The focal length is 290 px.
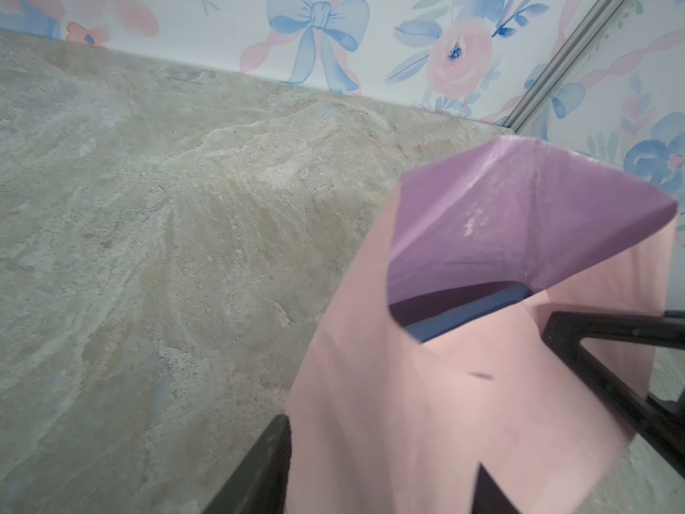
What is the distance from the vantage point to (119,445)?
0.171 metres

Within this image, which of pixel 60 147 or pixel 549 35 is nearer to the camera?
pixel 60 147

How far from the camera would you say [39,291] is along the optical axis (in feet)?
0.659

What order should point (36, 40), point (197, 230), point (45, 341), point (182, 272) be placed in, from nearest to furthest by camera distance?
1. point (45, 341)
2. point (182, 272)
3. point (197, 230)
4. point (36, 40)

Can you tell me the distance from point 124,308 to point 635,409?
0.293 m

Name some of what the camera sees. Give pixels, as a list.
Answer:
- gift box (469, 314)

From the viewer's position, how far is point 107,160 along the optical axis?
269 millimetres

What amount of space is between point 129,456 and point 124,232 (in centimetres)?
15.0

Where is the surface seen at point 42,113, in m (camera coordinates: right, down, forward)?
(-0.261, -0.117, 0.273)

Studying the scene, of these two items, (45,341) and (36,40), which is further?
(36,40)

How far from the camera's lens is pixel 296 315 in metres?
0.245

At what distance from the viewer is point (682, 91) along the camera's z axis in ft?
1.441

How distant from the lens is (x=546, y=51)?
1.856ft

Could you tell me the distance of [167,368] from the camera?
19.8cm

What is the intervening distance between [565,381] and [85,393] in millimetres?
267

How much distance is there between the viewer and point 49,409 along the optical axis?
171mm

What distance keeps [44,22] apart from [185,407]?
417mm

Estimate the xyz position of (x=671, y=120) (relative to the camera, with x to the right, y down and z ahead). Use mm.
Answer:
(557, -216, 452)
